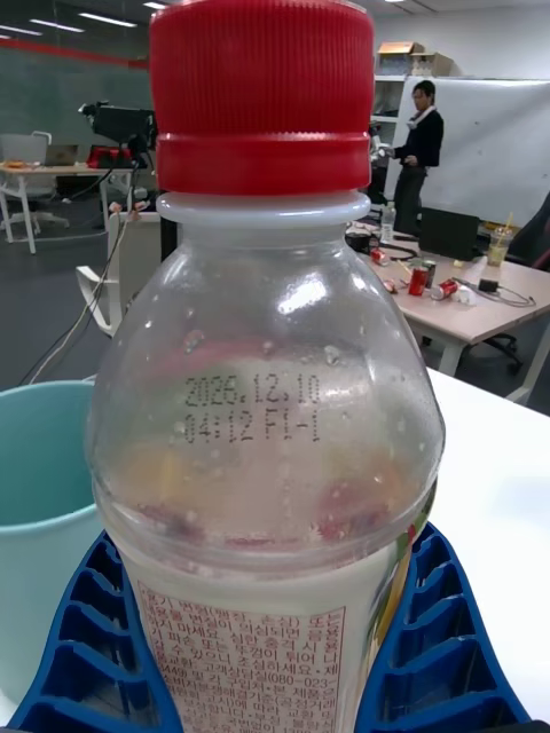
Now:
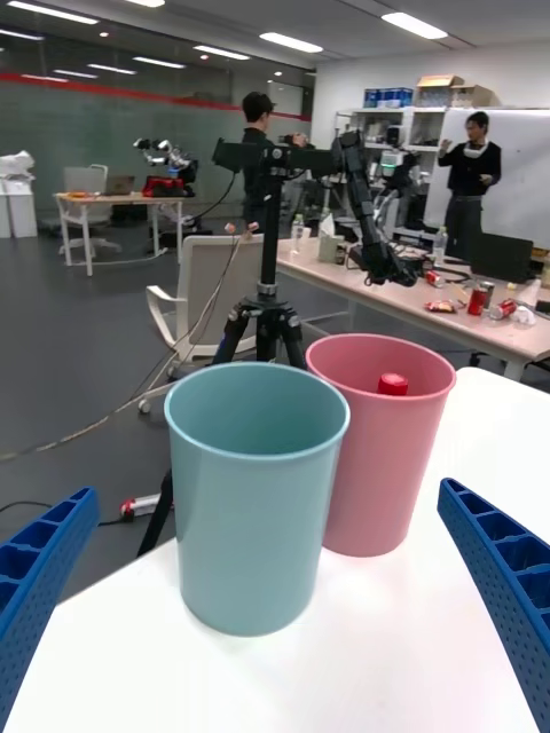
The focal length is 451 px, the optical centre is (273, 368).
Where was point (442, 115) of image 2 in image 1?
[402, 84]
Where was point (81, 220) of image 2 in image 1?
[20, 193]
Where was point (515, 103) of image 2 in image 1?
[474, 73]
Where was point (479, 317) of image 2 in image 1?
[420, 298]
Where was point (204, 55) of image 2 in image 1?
[155, 13]
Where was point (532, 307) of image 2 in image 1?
[474, 286]
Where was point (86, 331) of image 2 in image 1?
[25, 313]
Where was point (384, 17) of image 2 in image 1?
out of view
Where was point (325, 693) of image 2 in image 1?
out of view
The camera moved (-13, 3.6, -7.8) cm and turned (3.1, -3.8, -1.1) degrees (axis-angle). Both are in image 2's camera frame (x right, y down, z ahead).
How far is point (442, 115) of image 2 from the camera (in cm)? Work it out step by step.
Match in image 1: (402, 84)
Lens distortion: small
Corrected for the turn = (402, 84) rotated by (-3.1, 3.8, 1.1) degrees = (436, 114)
Disparity in x = 436 − 442 = -6 px, too small to triangulate
Depth by eye ≈ 647.5 cm
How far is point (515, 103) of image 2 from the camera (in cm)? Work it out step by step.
Match in image 1: (474, 73)
Lens distortion: small
Corrected for the turn = (474, 73) rotated by (-3.1, 3.8, 1.1) degrees = (509, 102)
Disparity in x = 509 − 515 = -6 px, too small to triangulate
Depth by eye ≈ 594.3 cm
